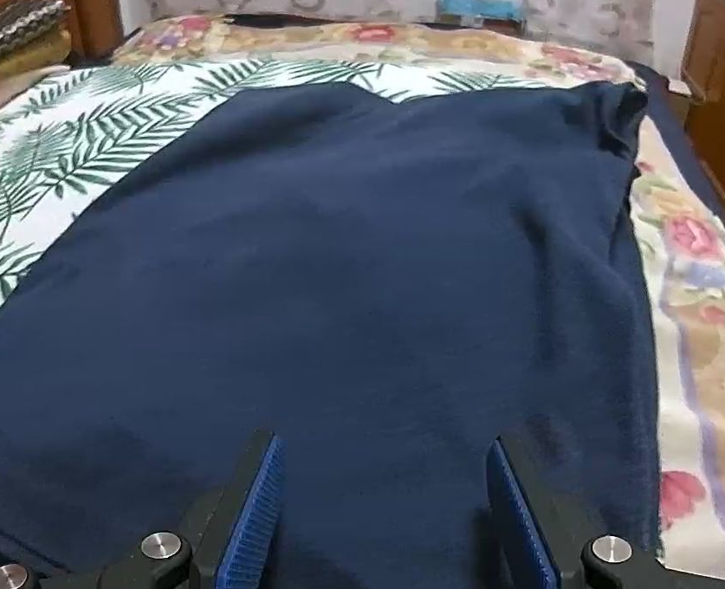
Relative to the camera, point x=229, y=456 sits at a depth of 142 millimeters.
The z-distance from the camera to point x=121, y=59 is 1245 millimeters.
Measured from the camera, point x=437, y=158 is 236 millimeters away.
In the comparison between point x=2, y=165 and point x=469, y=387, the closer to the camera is point x=469, y=387.
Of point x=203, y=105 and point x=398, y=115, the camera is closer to point x=398, y=115.
